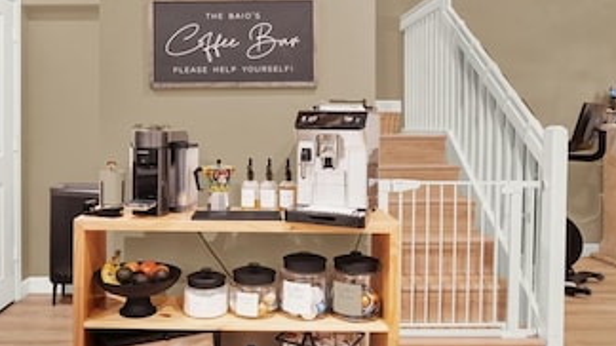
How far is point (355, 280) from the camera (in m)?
1.984
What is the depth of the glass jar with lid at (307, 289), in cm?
199.7
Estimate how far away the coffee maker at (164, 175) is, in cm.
203.7
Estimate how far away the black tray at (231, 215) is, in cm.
204.5
